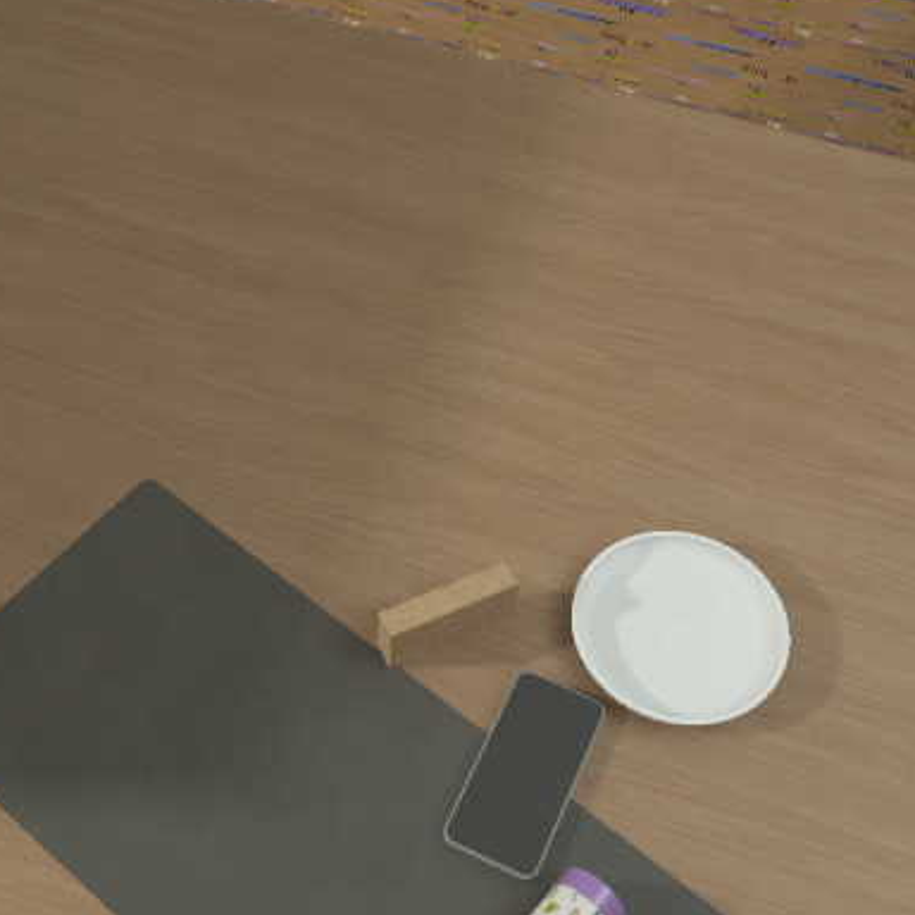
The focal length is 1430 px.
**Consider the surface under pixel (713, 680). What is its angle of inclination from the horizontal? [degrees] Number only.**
0

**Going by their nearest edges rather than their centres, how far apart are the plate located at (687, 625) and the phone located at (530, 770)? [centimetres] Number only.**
1

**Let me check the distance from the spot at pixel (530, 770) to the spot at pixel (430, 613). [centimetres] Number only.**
13

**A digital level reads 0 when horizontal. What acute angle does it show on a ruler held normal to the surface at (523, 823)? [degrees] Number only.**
90

